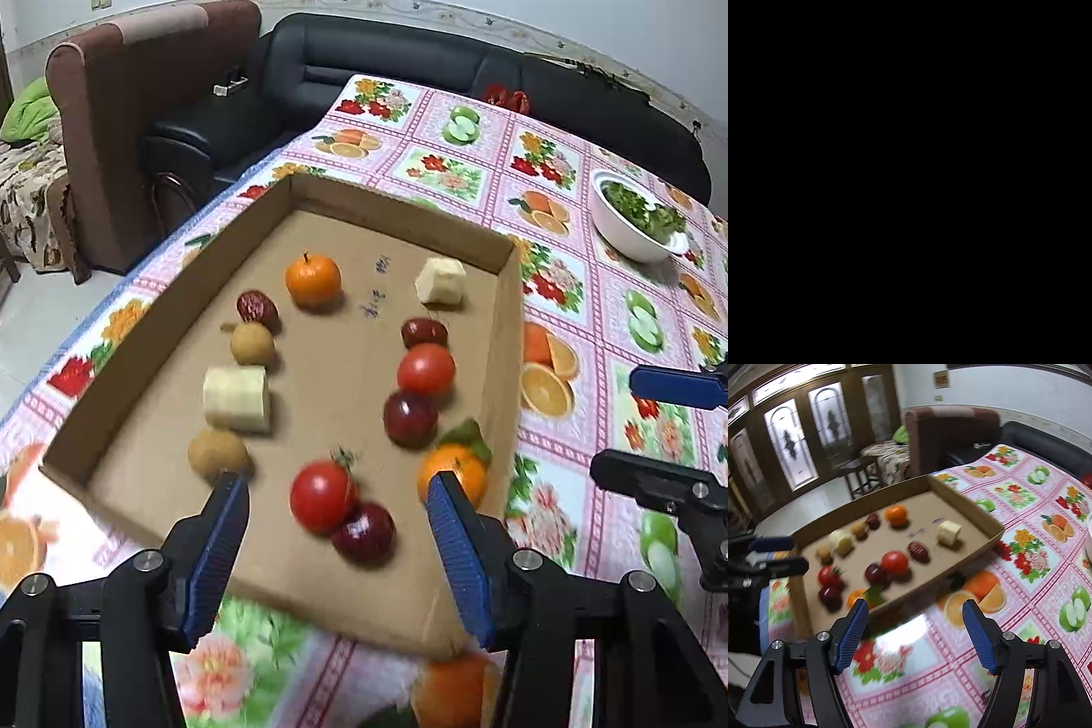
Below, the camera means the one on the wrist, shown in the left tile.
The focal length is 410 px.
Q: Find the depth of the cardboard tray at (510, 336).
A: 252 mm.
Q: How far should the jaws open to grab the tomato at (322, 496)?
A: 33 mm.
